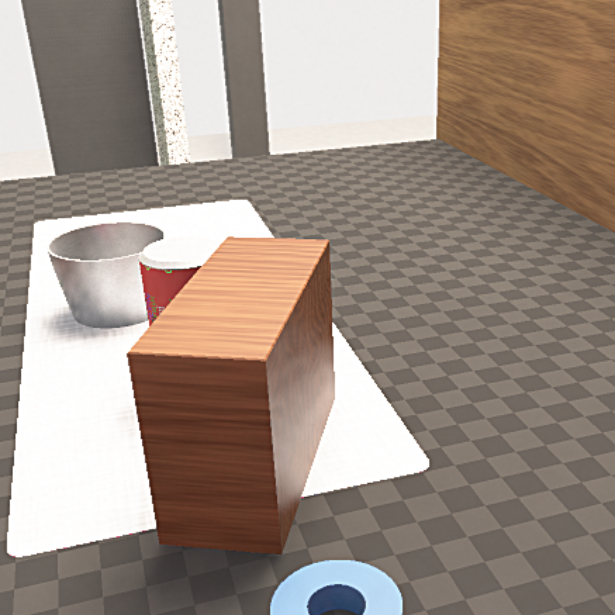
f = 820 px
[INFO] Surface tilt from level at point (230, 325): 0°
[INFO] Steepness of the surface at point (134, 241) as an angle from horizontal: 82°
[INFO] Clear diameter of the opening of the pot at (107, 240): 10.9 cm
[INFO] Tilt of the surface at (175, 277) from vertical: 0°
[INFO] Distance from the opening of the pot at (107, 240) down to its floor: 7.1 cm
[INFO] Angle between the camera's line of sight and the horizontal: 24°
